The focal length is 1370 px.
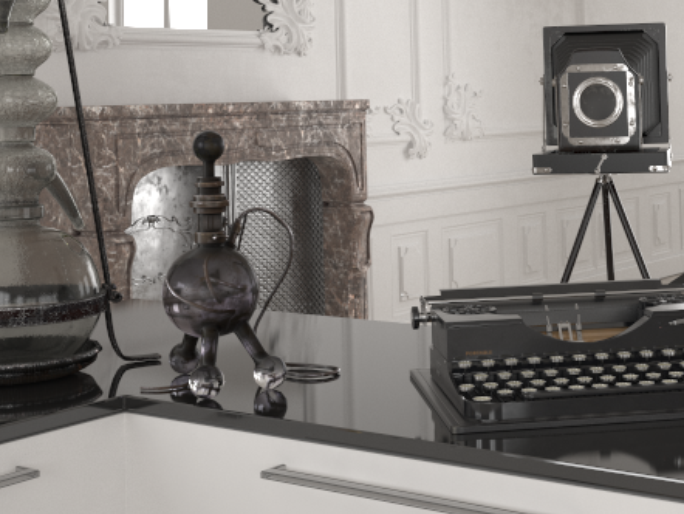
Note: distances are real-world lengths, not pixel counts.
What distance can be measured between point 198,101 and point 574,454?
4628mm

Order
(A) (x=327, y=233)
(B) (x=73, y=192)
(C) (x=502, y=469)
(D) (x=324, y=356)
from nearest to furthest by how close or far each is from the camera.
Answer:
(C) (x=502, y=469), (D) (x=324, y=356), (B) (x=73, y=192), (A) (x=327, y=233)

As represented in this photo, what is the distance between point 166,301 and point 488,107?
5943 mm

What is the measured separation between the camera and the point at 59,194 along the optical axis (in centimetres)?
190

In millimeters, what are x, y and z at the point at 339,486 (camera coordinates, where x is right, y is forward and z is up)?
(-1, 1451, -230)

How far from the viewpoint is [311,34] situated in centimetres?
634

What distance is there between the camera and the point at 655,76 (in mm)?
5483

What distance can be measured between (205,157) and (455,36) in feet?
18.6

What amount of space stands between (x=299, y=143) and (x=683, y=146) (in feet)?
14.9

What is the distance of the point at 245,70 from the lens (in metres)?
6.02

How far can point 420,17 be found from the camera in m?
6.93

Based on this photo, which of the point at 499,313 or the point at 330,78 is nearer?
the point at 499,313

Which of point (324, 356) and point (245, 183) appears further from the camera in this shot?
point (245, 183)

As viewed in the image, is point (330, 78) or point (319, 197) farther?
point (330, 78)

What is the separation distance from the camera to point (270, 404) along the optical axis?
1.62 m

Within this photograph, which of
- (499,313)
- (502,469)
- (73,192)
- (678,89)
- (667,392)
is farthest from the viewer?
(678,89)

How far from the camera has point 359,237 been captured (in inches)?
234

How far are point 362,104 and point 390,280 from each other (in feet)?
4.12

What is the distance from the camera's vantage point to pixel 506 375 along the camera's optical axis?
153 cm

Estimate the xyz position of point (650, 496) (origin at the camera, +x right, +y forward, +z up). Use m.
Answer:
(0.28, 1.27, -0.21)

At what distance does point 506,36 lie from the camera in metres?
7.61

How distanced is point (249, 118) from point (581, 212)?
136 inches

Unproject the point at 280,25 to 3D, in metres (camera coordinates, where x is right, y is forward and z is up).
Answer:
(-0.28, 6.14, 1.04)
